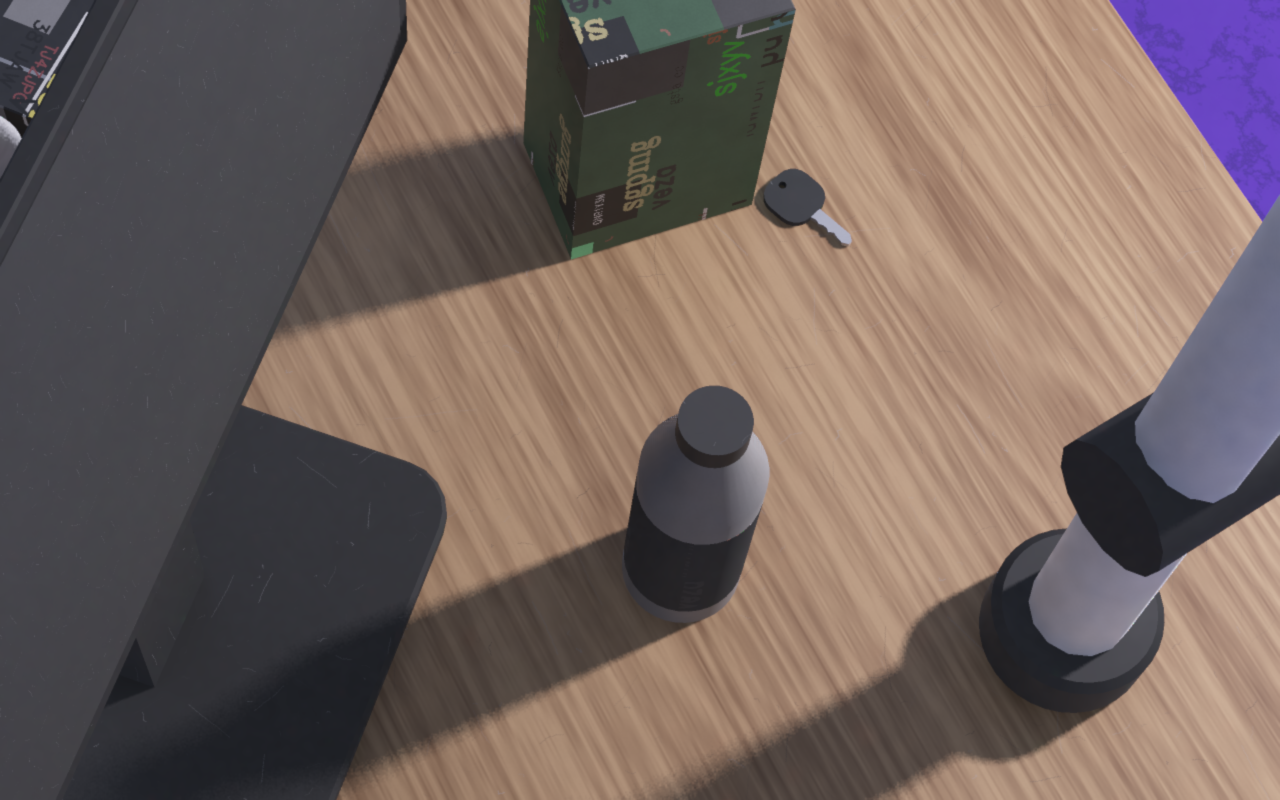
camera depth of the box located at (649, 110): 41.1 in
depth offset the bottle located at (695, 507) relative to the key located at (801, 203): -7.9 in
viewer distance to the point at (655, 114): 41.3 in
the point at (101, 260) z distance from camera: 29.1 in
